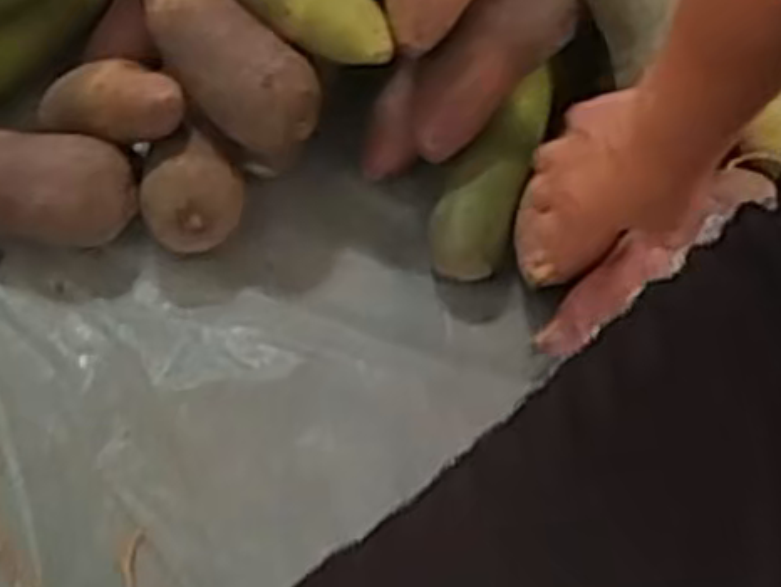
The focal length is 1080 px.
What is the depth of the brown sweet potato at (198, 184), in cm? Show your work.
Endpoints: (157, 149), (231, 235)
Real size ≈ 7.4 cm
Apparent size = sqrt((231 - 157)^2 + (235 - 149)^2) = 113 px
Depth = focal length * real size / apparent size = 1080 * 7.4 / 113 = 70.7 cm
